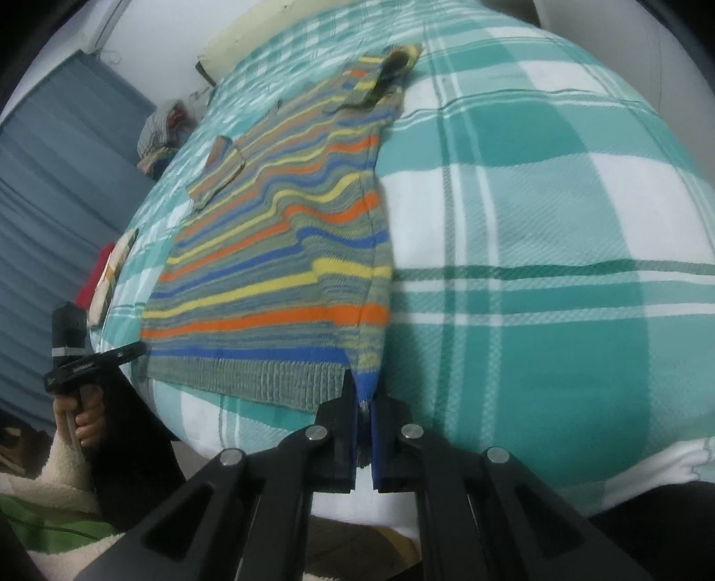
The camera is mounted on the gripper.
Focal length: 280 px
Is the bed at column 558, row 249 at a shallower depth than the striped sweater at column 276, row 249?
yes
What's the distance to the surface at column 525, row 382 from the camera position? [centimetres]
9.1
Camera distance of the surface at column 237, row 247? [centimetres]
24.5
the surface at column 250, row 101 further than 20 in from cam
yes
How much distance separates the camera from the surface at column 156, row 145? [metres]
1.486
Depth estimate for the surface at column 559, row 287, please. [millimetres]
95
